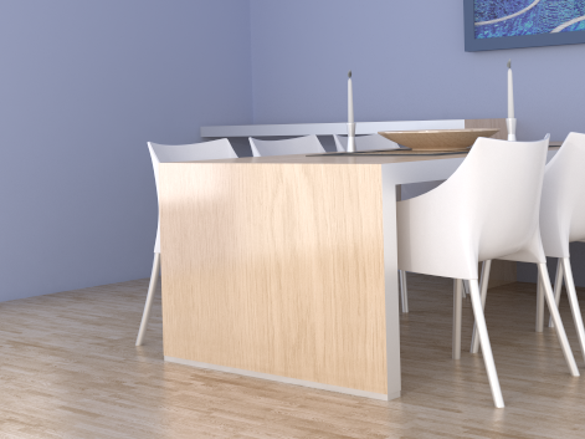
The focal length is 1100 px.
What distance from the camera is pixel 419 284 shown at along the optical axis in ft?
18.8

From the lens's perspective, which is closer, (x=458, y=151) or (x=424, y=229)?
(x=424, y=229)

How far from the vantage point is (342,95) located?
6363mm

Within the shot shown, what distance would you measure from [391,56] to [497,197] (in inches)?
113

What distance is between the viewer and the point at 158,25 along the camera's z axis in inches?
245

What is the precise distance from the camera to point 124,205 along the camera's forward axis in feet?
20.0

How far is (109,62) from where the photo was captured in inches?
235

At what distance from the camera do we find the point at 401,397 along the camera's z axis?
3431mm

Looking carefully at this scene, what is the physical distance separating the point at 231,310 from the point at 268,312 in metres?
0.17

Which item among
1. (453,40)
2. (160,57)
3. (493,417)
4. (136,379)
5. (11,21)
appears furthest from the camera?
(160,57)

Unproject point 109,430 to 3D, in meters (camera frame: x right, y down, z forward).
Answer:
(-0.51, 0.59, 3.15)

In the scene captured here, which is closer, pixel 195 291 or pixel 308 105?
pixel 195 291

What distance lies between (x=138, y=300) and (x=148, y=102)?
4.23 feet

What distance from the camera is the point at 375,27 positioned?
6165 millimetres

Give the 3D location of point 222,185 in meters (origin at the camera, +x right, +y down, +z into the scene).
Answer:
(-0.24, -0.12, 3.78)

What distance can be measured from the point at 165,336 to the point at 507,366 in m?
1.21

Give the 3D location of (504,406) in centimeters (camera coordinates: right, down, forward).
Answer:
(62, 54, 329)

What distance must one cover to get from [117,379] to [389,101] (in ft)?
9.51

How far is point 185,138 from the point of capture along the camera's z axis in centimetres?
641

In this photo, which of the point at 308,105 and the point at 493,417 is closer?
the point at 493,417

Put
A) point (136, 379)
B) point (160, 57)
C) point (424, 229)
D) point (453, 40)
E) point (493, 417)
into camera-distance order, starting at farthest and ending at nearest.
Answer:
point (160, 57), point (453, 40), point (136, 379), point (424, 229), point (493, 417)

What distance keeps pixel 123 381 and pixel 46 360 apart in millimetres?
503

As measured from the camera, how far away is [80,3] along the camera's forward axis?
19.0ft
